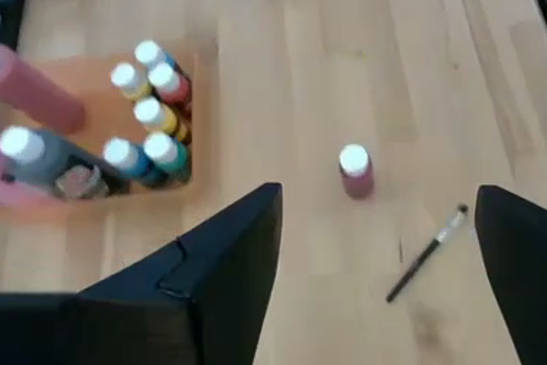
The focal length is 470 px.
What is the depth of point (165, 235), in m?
0.530
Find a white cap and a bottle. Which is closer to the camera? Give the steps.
White cap: at (20, 144), depth ≈ 40.7 cm
Bottle: at (15, 82), depth ≈ 48.6 cm
Comparison: 40.7 < 48.6
Answer: white cap
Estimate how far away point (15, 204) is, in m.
0.481
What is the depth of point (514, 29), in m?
0.597
